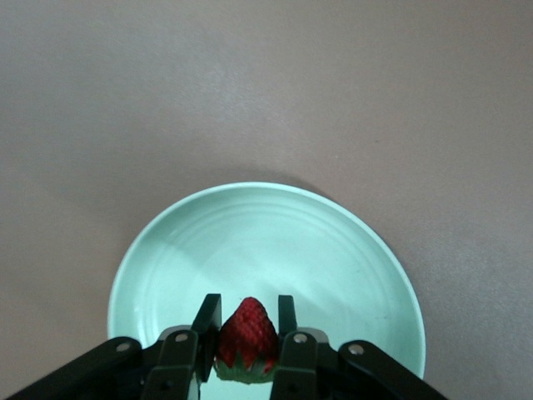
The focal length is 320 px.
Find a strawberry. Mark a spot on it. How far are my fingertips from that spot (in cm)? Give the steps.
Where the fingertips would meet: at (248, 325), depth ≈ 16.4 cm
Strawberry: at (247, 337), depth ≈ 13.5 cm
Ahead = object depth − fingertip depth = 13.5 − 16.4 = -2.9 cm
Right of the fingertips ≈ 0.1 cm
Down from the fingertips ≈ -0.6 cm
Distance = √(ahead² + right² + down²) = √((-2.9)² + 0.1² + (-0.6)²) = 3.0 cm
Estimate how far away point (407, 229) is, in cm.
20.4
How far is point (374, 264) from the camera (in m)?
0.20
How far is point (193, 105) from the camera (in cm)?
21.9
